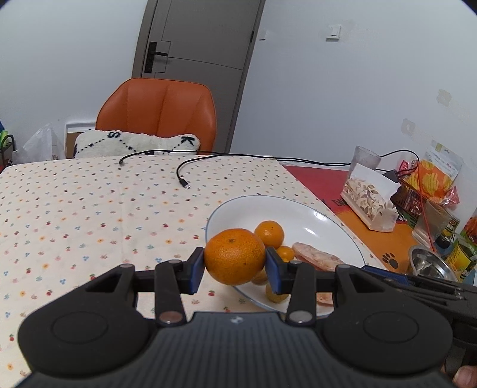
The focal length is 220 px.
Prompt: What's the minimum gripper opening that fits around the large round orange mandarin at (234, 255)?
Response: The large round orange mandarin at (234, 255): about 4 cm.

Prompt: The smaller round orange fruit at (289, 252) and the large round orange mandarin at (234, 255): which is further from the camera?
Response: The more distant is the smaller round orange fruit.

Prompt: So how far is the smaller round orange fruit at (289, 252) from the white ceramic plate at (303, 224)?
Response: roughly 8 cm

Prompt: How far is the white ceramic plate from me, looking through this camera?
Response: Estimated at 32 cm.

